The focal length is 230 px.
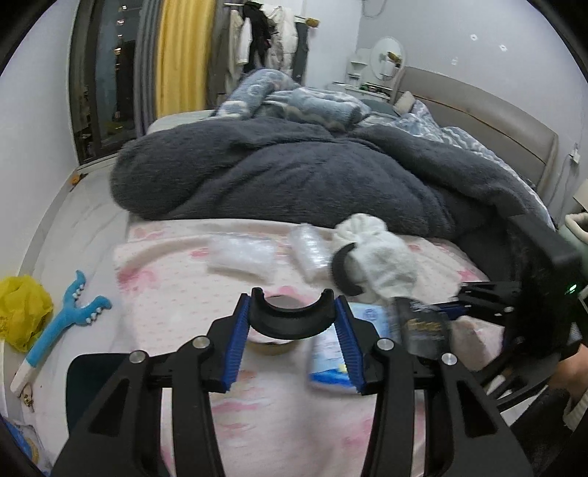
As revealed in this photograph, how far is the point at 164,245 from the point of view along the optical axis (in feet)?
0.736

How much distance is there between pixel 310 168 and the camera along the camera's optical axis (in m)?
0.287

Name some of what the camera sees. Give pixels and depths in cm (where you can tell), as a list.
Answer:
- blue toy (62,323)
- yellow bag (22,308)
- black curved half-ring (293,324)
- thick dark grey blanket (294,176): 27.6 cm
- pink bed sheet (176,293): 19.1 cm

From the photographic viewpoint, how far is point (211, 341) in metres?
0.076

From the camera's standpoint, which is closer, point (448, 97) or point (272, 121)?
point (272, 121)

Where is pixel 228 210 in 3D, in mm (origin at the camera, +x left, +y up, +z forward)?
(78, 39, 265)

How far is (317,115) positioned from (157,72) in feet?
5.196

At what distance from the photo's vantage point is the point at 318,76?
1930 mm

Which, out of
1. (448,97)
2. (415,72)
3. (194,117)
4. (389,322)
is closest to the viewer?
(389,322)

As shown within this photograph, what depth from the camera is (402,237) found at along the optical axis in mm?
306

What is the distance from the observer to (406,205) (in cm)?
28.5

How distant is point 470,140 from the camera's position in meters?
0.978

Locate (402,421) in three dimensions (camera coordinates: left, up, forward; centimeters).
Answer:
(-2.9, -4.7, 4.1)

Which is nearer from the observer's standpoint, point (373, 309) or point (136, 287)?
point (373, 309)

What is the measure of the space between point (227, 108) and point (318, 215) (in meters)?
0.409

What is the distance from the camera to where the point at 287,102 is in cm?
51.7

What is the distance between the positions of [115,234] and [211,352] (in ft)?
3.724

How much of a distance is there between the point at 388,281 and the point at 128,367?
199 mm
